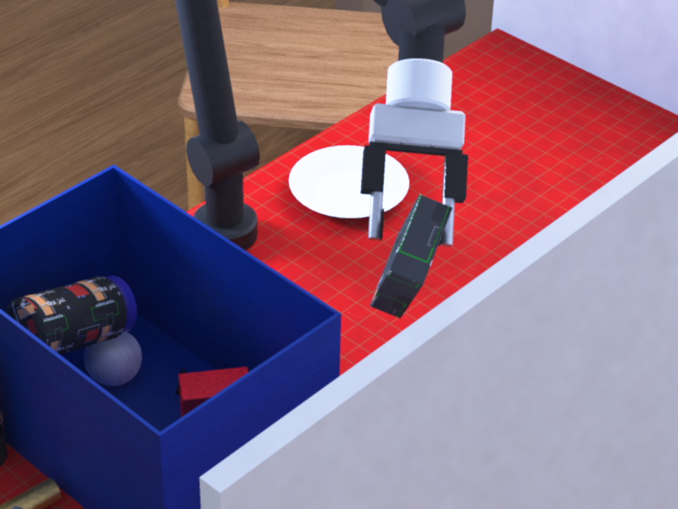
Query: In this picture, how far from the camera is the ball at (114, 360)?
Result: 6.4 feet.
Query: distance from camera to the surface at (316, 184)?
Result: 7.5 feet.
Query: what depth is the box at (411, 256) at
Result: 5.6 feet.
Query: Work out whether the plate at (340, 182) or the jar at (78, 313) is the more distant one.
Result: The plate.
